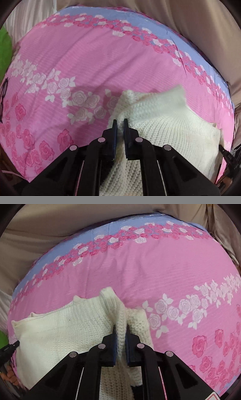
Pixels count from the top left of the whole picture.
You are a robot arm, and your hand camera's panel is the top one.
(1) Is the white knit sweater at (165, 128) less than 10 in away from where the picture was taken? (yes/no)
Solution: Yes.
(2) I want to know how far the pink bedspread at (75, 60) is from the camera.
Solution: 16.1 cm.
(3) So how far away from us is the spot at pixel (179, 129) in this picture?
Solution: 13.4 cm.
